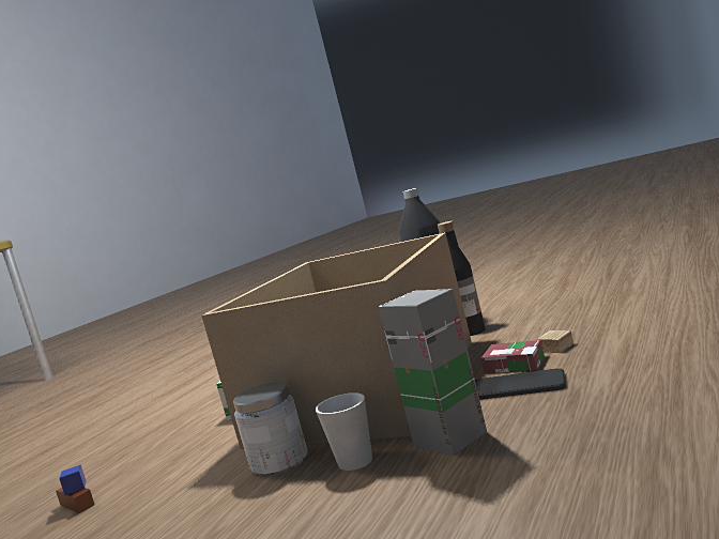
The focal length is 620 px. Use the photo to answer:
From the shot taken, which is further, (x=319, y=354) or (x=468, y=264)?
(x=468, y=264)

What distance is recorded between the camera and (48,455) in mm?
1169

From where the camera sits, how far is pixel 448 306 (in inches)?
31.00

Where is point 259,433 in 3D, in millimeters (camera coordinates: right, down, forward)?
(-134, 221, 830)

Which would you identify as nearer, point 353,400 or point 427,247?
point 353,400

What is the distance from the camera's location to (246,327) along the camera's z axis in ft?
2.99

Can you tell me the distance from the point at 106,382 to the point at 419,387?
3.925 feet

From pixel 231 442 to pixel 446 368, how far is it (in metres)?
0.42

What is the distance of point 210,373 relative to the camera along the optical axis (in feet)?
4.89

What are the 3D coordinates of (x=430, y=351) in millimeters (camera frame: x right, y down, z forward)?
(85, 99, 761)

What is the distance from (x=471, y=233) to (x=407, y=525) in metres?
2.30

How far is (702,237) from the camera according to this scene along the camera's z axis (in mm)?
1622

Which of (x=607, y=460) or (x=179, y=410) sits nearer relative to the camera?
(x=607, y=460)

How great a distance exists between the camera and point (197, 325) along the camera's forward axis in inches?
88.58

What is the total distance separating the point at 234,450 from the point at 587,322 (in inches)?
26.48

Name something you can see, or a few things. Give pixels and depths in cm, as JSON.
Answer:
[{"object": "jar", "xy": [270, 429], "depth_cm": 83.0}, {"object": "block", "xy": [73, 479], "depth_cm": 87.9}, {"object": "phone", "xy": [521, 383], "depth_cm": 93.5}]

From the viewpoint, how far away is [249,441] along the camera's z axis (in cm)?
83.8

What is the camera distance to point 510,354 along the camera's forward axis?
1010 millimetres
